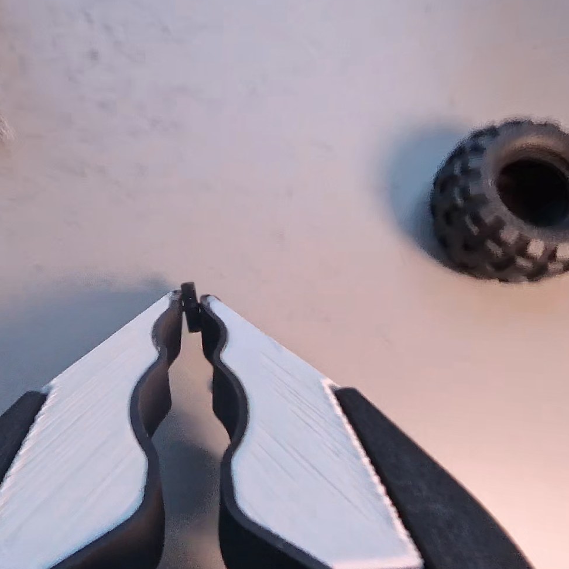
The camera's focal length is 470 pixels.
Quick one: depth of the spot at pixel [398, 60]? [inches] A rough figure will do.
8 inches, roughly.
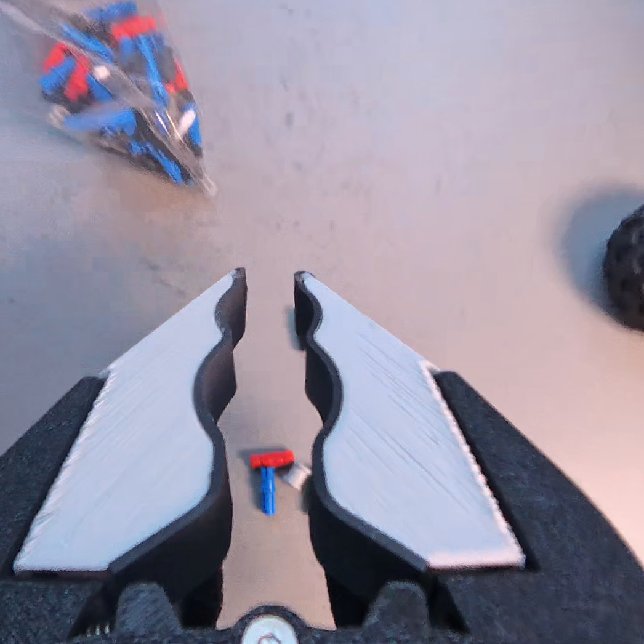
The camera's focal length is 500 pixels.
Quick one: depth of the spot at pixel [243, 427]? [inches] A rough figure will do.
7 inches, roughly.
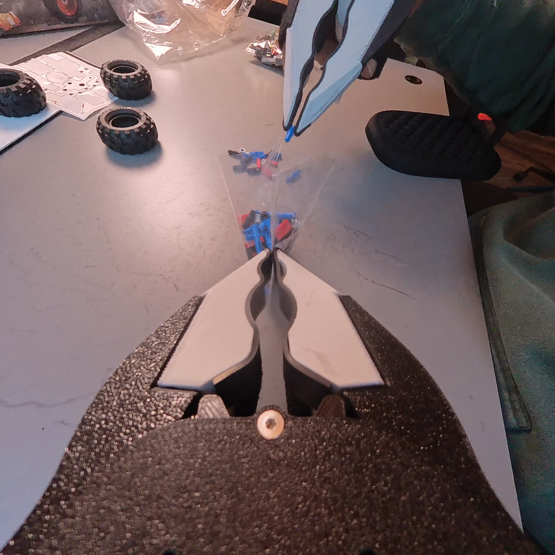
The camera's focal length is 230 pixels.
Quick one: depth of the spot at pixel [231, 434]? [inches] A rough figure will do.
2 inches, roughly.
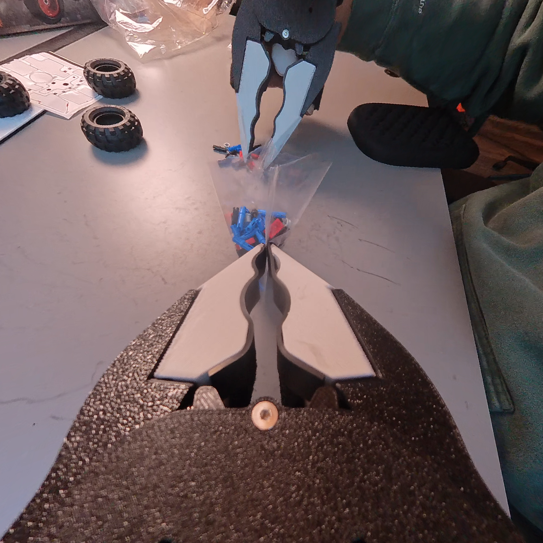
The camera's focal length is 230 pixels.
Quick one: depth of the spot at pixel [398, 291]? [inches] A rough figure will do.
8 inches, roughly.
